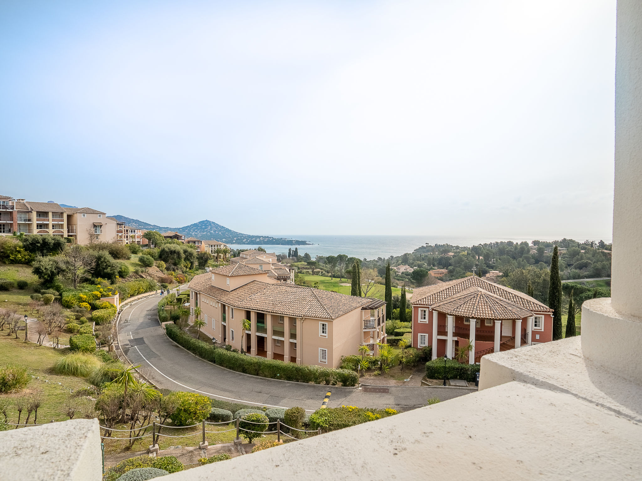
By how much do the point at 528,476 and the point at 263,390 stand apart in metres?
19.7

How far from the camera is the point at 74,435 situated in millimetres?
1423

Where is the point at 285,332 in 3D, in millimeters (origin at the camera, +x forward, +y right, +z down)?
(23141, -2689, 6977)

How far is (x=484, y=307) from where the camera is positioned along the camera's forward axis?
21391 millimetres

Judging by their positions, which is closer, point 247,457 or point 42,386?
point 247,457

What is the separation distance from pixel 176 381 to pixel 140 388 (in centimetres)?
892

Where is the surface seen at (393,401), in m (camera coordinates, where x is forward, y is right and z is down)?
(16.77, 3.99, 8.85)

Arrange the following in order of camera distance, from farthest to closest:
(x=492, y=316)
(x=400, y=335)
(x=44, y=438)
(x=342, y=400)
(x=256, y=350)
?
1. (x=400, y=335)
2. (x=256, y=350)
3. (x=492, y=316)
4. (x=342, y=400)
5. (x=44, y=438)

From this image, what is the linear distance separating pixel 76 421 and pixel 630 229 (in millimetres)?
3876

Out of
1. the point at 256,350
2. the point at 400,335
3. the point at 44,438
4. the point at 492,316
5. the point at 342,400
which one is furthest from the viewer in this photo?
the point at 400,335

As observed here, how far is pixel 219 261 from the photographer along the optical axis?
77750 millimetres

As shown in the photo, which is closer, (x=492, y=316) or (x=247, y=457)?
(x=247, y=457)

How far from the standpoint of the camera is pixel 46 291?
3061cm

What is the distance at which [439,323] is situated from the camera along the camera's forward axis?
930 inches

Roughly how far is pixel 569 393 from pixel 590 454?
2.18 feet

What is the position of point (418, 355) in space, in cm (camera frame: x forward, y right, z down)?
(2302, 732, 864)

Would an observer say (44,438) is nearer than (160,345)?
Yes

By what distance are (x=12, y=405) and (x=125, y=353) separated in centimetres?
1372

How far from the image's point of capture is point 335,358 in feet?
71.2

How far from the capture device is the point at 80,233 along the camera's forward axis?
55.7 m

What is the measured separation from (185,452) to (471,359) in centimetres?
1832

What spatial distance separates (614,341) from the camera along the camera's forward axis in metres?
2.32

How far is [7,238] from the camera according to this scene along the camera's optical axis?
39688 millimetres
